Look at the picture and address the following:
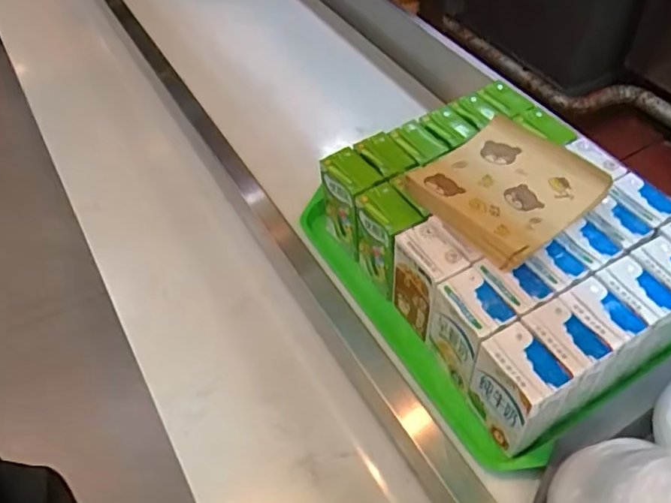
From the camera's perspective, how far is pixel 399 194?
583mm

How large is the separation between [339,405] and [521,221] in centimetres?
31.0

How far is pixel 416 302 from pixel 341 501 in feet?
0.766

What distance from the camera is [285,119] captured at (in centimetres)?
109.6

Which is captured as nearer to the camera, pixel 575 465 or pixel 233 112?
pixel 575 465

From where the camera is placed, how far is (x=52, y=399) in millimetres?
1887

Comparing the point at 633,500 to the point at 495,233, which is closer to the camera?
the point at 633,500

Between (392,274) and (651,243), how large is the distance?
245 millimetres

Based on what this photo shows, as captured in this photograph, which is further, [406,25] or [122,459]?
[122,459]

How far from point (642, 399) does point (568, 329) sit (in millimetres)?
108

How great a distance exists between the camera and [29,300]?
6.422ft

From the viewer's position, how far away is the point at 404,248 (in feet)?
1.763

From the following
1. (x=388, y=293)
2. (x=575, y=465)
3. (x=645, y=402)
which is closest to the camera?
(x=575, y=465)

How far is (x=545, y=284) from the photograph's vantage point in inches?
19.56

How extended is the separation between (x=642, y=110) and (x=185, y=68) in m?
1.634

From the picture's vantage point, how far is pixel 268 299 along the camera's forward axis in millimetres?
772

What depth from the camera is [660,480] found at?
38.3cm

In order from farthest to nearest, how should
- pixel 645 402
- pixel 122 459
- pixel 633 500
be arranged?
pixel 122 459, pixel 645 402, pixel 633 500

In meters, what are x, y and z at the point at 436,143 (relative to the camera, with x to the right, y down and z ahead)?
(0.111, -0.120, 0.635)

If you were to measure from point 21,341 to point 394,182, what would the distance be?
1.758 metres

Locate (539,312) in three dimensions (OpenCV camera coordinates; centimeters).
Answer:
(17.0, 5.1, 47.3)

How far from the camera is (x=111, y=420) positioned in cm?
183.8

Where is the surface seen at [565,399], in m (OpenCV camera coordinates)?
(0.186, 0.120, 0.458)
